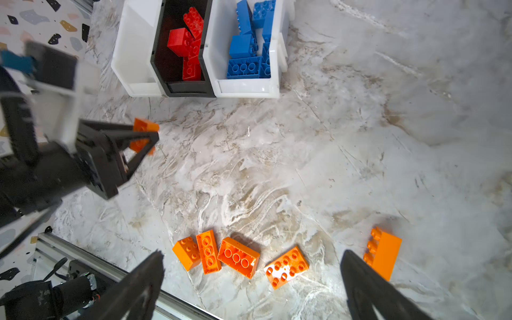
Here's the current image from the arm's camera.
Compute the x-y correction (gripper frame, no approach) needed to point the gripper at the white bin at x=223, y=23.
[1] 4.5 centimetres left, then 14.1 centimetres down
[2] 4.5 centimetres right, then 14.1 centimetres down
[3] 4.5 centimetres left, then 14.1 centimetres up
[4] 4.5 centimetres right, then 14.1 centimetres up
3
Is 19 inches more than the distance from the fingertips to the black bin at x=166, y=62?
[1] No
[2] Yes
2
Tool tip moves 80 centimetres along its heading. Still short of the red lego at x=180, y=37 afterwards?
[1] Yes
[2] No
2
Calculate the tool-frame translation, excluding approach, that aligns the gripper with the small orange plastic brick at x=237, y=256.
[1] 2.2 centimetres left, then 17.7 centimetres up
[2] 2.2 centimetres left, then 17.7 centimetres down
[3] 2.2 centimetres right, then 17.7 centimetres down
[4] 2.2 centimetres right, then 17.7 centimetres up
2
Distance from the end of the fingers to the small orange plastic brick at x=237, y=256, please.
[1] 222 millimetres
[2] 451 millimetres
1
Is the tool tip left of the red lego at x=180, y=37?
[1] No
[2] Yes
1
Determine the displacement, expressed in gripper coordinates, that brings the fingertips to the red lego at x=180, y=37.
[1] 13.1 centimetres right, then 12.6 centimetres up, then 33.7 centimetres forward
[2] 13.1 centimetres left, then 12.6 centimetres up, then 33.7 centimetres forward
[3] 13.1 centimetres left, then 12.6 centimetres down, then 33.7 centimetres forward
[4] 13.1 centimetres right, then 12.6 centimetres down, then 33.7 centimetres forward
2
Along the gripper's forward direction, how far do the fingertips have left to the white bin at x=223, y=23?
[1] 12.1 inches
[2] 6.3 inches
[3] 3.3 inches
1
